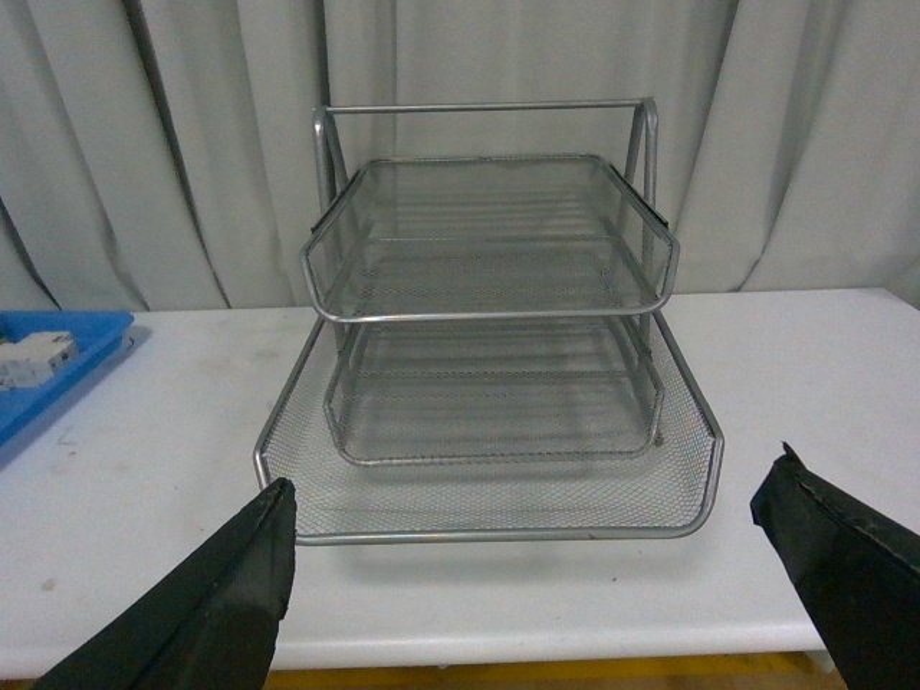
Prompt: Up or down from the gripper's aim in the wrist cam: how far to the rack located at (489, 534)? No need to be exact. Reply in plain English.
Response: Offset is 17 cm down.

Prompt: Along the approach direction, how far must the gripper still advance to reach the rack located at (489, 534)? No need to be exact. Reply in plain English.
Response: The rack located at (489, 534) is 14 cm ahead.

